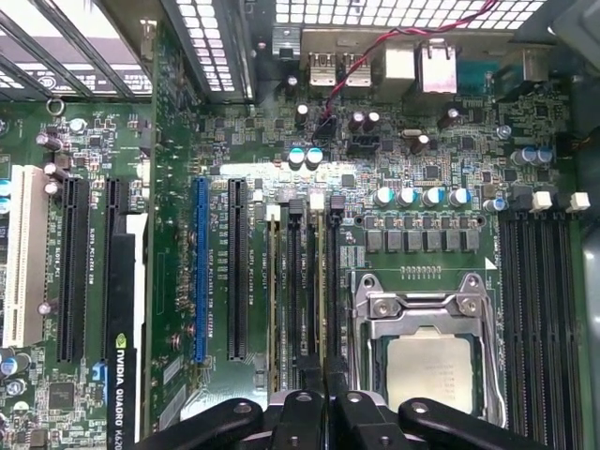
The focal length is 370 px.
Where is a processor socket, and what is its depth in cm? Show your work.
Location: (431, 361)
Edges: (349, 345), (492, 349)
Size in the image = √((492 - 349)² + (349 - 345)²) = 143 px
Actual size ≈ 7.5 cm
Distance from the camera = focal length × actual size / size in the image = 370 × 7.5 / 143 = 19.4 cm
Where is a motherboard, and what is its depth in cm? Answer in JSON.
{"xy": [412, 151], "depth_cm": 19.8}
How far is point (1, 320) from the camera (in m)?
0.179
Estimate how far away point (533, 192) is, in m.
0.200
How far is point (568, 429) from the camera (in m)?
0.189
